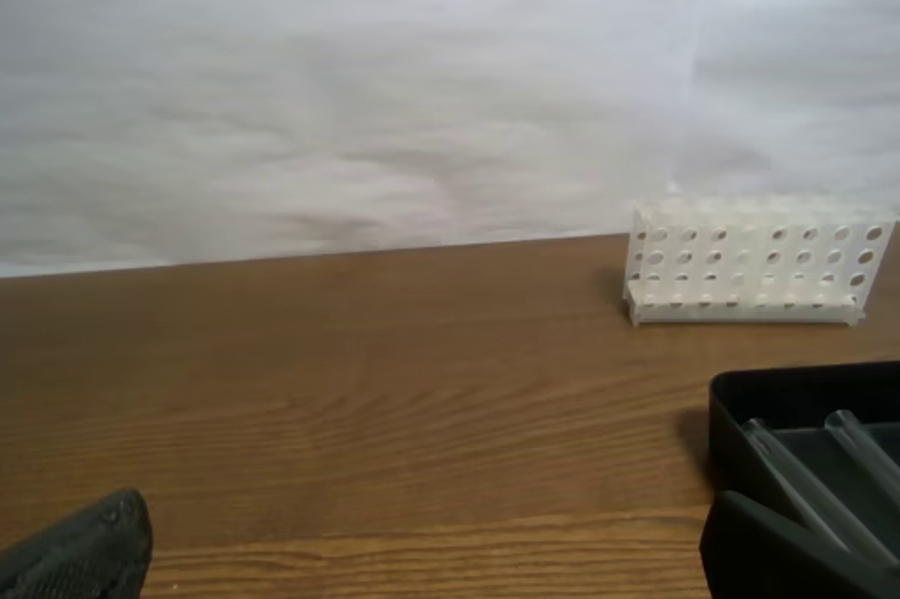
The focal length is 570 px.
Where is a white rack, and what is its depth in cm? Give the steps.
Position in the image: (755, 260)
Opposite edges: (629, 259), (879, 261)
Apparent size = √((879 - 629)² + (261 - 259)²) = 250 px
Actual size ≈ 18.9 cm
Depth = focal length × actual size / apparent size = 570 × 18.9 / 250 = 43.1 cm
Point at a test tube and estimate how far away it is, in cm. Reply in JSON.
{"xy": [844, 428], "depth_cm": 34.0}
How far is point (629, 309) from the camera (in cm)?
49.3
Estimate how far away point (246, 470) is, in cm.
35.7
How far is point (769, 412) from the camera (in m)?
0.342
